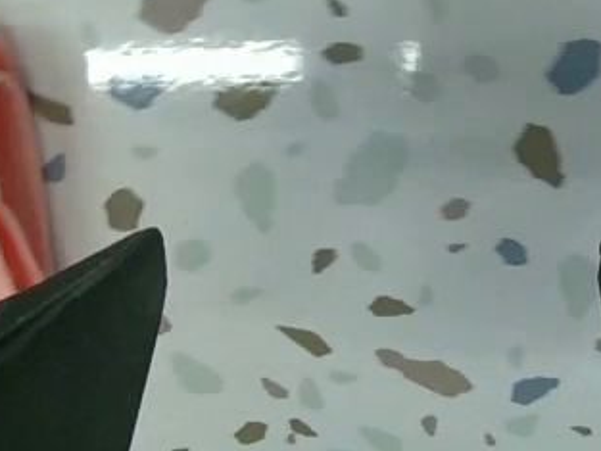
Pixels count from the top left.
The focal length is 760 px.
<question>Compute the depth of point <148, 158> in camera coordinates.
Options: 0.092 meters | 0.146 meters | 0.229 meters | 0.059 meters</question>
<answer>0.229 meters</answer>
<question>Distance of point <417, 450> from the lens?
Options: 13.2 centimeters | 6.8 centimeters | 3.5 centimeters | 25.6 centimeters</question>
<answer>25.6 centimeters</answer>
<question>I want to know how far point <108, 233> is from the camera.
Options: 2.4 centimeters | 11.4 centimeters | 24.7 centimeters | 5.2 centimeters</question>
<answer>24.7 centimeters</answer>
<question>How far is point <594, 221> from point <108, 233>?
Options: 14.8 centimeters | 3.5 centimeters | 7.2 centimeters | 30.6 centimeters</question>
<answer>14.8 centimeters</answer>
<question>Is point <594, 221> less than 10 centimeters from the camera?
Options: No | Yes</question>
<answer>No</answer>
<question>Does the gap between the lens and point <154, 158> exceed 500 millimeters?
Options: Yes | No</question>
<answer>No</answer>
